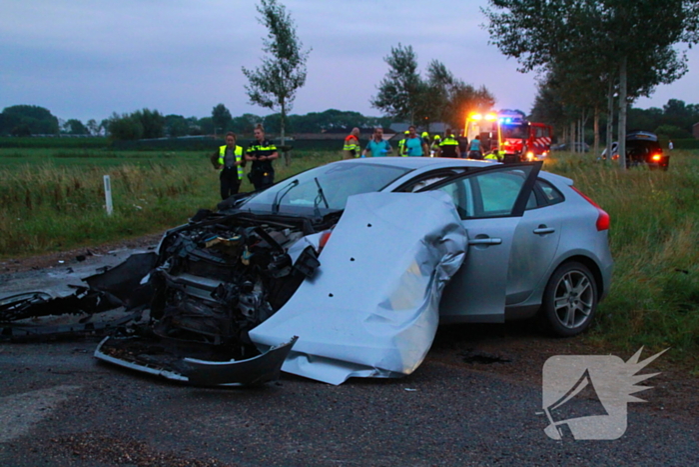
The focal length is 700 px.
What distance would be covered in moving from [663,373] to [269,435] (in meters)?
3.32

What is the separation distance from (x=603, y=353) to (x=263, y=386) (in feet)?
9.69

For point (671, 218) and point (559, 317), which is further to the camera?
point (671, 218)

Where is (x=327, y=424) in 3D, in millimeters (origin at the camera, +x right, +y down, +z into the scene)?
(-120, 1015, 3744)

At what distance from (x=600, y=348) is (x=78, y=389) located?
13.3 ft

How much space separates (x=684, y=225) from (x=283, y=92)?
73.0ft

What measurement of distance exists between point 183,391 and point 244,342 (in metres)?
0.60

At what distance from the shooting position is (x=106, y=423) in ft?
11.7

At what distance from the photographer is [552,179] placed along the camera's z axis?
6.17 metres

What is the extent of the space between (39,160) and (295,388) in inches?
1427

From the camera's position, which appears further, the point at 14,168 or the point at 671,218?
the point at 14,168

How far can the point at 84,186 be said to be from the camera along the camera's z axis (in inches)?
653

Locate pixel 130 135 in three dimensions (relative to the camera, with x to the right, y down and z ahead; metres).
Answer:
(-23.15, -10.34, 74.31)

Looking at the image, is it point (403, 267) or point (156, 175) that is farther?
point (156, 175)

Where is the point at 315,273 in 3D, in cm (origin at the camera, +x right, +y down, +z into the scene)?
(-23, 27, 474)

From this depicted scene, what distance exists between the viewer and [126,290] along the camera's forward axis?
18.6ft

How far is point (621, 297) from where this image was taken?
6922mm

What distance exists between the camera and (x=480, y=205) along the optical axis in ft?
18.3

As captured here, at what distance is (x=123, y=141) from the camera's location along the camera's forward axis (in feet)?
212

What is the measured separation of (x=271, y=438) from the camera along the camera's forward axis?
3492 mm

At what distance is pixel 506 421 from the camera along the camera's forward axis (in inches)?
156

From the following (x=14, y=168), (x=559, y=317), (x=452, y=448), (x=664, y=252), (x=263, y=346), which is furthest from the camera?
(x=14, y=168)

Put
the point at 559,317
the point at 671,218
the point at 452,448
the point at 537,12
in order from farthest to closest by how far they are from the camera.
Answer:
the point at 537,12, the point at 671,218, the point at 559,317, the point at 452,448
